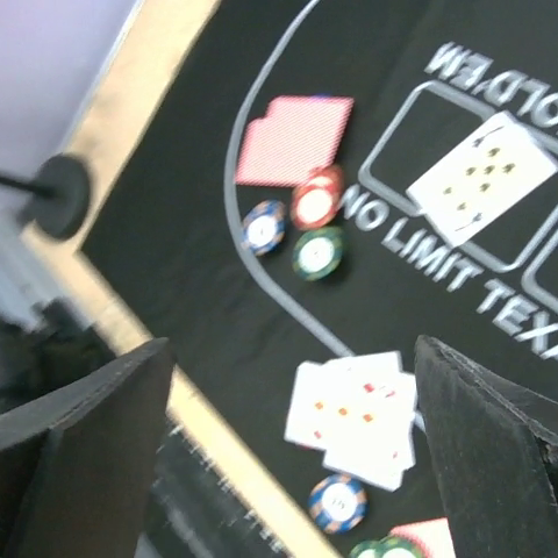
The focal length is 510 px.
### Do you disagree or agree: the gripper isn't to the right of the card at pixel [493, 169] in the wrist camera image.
agree

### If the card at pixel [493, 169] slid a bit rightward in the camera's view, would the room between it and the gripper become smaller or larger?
larger

